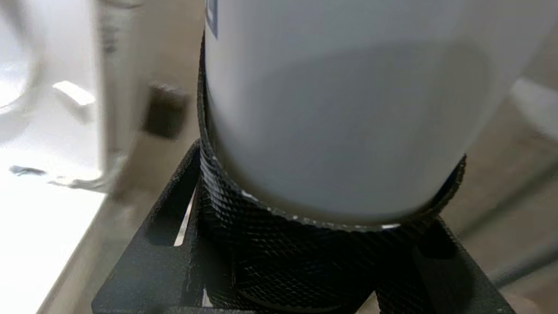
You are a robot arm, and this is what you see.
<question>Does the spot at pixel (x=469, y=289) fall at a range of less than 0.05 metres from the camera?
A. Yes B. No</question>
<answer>B. No</answer>
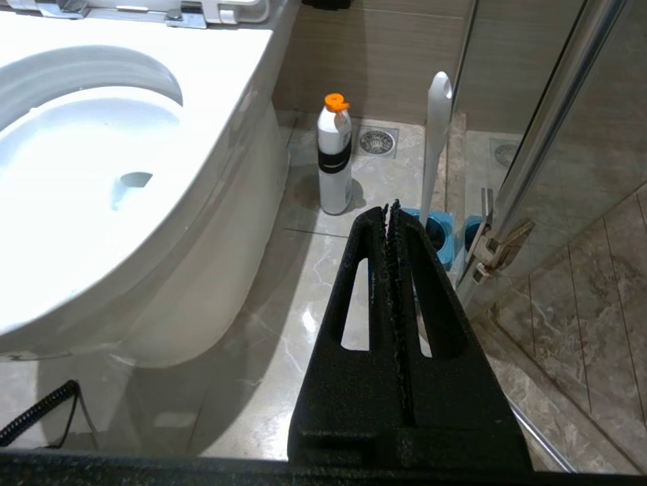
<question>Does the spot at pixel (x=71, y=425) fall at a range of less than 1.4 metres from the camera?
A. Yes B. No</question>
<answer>A. Yes</answer>
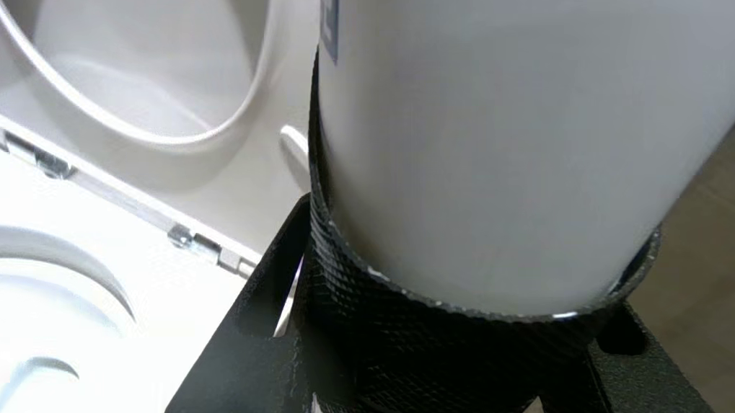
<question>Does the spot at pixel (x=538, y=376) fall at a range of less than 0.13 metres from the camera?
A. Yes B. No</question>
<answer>A. Yes</answer>
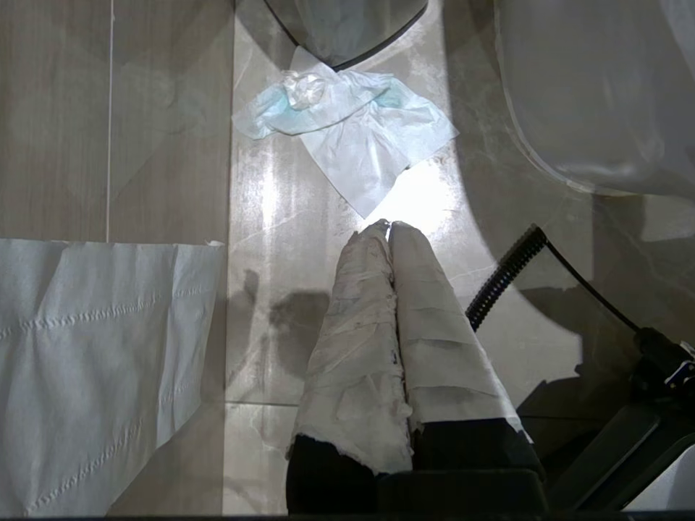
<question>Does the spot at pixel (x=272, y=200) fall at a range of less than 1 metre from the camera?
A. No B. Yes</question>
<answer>B. Yes</answer>
